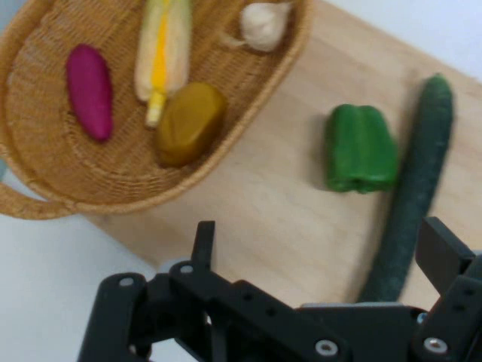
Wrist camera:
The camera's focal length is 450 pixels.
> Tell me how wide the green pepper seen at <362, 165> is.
about 0.063 m
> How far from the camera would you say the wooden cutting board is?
about 0.464 m
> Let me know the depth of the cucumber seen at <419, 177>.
about 0.430 m
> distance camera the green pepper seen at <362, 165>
about 0.411 m
